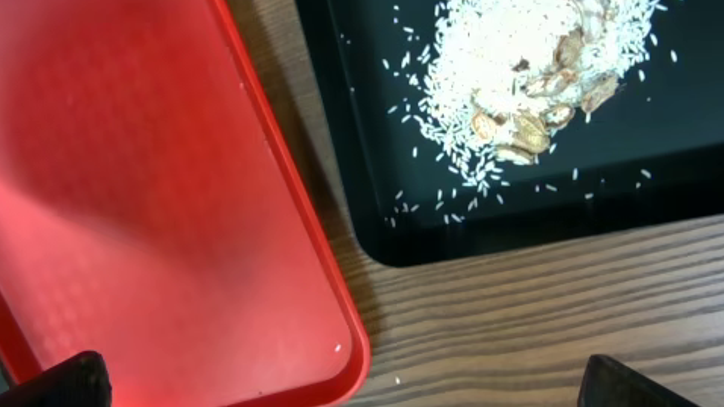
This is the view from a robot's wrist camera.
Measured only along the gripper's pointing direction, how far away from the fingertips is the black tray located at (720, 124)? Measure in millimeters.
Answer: Estimated 184 millimeters.
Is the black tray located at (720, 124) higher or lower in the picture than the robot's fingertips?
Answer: In the picture, the black tray located at (720, 124) appears higher than the robot's fingertips.
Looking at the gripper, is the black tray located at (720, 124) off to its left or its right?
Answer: I'd say right.
